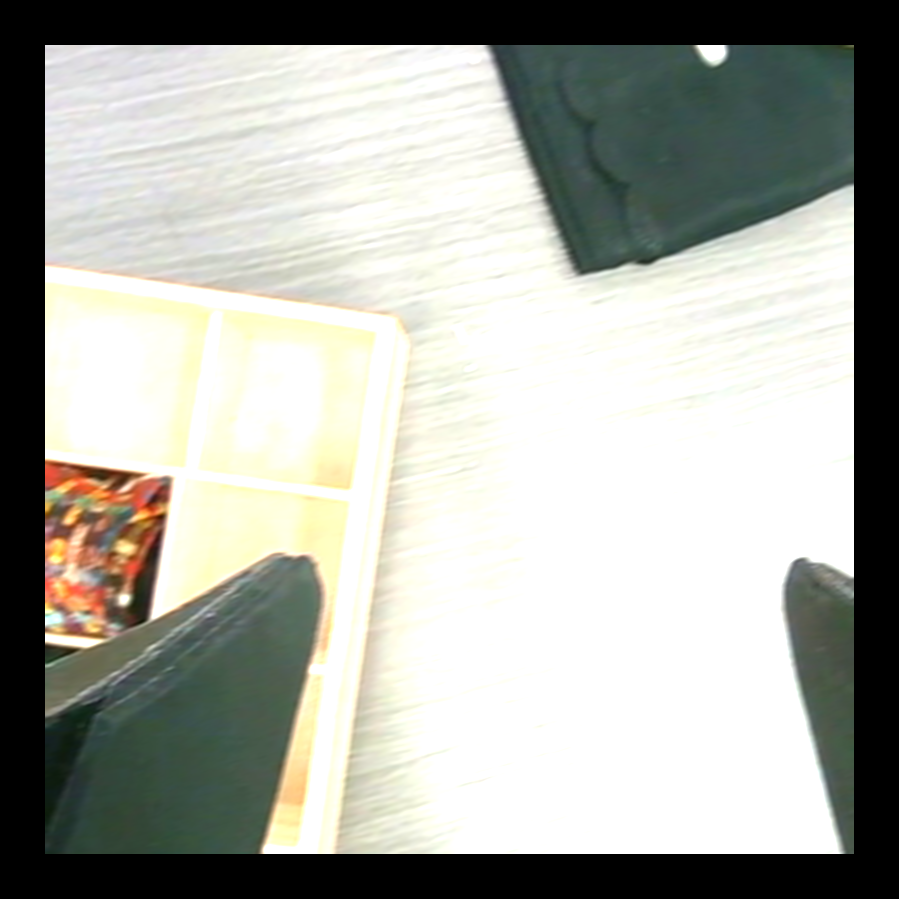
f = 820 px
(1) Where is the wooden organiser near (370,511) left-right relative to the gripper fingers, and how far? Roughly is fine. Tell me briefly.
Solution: For the wooden organiser near (370,511): 0.08 m left.
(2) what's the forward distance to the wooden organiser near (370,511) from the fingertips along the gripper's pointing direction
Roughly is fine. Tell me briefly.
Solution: 0.14 m.
